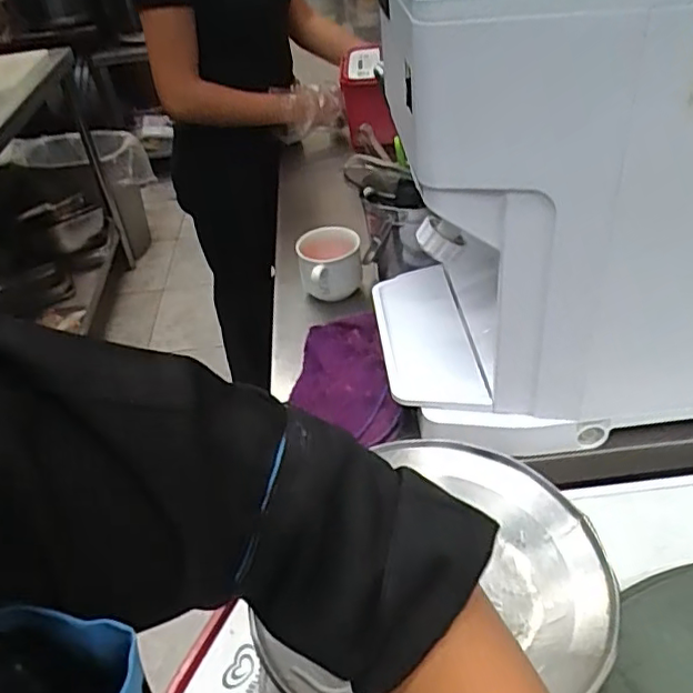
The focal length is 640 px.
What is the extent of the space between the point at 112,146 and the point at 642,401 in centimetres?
202.1

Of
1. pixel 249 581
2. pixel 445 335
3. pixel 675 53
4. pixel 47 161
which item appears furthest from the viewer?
pixel 47 161

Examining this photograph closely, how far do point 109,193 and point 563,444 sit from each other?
212.0 cm

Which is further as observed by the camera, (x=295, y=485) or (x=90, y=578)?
(x=295, y=485)

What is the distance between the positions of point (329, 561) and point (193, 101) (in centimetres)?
106.1

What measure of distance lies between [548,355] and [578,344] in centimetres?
2.6

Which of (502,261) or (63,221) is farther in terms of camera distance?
(63,221)

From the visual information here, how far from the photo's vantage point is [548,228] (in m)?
0.477

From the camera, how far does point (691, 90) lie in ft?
1.307

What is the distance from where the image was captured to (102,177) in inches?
87.09

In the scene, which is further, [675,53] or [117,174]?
[117,174]

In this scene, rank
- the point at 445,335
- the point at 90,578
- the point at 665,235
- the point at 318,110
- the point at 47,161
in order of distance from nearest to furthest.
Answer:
the point at 90,578 → the point at 665,235 → the point at 445,335 → the point at 318,110 → the point at 47,161

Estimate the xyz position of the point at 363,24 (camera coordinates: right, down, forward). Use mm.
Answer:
(60, -1127, 2253)

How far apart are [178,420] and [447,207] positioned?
32.3 cm

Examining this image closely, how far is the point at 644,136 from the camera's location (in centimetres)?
42.1

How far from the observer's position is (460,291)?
724 millimetres

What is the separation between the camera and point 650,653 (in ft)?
1.404

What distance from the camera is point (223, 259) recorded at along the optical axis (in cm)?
145.0

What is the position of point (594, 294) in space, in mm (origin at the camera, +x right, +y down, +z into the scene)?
(199, -41, 515)

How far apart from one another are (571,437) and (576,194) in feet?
0.783

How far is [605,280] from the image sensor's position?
0.506m

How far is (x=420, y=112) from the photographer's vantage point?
0.454m

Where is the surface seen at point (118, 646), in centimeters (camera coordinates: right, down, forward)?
(-7.2, 9.5, 20.3)
